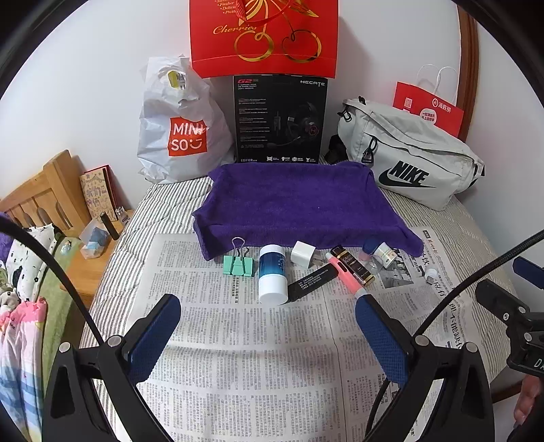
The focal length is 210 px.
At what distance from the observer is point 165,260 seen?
30.0 centimetres

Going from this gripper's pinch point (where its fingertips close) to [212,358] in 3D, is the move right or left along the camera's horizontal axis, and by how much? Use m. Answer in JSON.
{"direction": "left", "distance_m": 0.063}

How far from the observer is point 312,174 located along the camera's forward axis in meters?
0.45

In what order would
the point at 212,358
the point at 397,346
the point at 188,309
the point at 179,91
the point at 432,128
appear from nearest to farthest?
the point at 397,346, the point at 212,358, the point at 188,309, the point at 179,91, the point at 432,128

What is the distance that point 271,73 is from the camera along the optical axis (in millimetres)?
341

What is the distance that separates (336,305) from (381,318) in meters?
0.18

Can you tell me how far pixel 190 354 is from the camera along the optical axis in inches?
7.93

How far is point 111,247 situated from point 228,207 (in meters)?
0.48

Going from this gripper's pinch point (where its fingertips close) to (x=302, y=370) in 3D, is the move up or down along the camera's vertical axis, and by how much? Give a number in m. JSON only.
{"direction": "down", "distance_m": 0.111}

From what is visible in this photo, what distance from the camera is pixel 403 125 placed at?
1.187 feet

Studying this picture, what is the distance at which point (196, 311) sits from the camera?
24.5cm

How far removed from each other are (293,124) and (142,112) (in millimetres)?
348

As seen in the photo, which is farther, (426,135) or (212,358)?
(426,135)

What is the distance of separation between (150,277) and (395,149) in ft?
1.77

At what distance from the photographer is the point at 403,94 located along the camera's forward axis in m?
0.39

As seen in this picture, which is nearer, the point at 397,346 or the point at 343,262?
the point at 397,346

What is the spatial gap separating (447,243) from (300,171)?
1.212ft

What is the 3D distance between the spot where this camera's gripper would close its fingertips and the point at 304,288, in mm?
142

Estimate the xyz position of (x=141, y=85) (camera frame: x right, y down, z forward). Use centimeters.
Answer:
(-36.9, -43.9, 40.0)

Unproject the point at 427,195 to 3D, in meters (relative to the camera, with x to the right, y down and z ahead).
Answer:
(0.379, -0.098, 0.386)

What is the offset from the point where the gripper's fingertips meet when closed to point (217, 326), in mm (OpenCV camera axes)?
(-62, 74, 100)

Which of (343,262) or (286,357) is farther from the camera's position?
(343,262)

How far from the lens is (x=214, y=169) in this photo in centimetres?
46.7

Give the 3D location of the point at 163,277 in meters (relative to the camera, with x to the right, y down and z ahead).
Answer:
(-0.156, 0.061, 0.279)

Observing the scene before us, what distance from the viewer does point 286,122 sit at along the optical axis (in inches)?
16.92

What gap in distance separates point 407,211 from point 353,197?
13.9 centimetres

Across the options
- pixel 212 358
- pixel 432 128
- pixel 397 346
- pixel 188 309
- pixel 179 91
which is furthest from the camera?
pixel 432 128
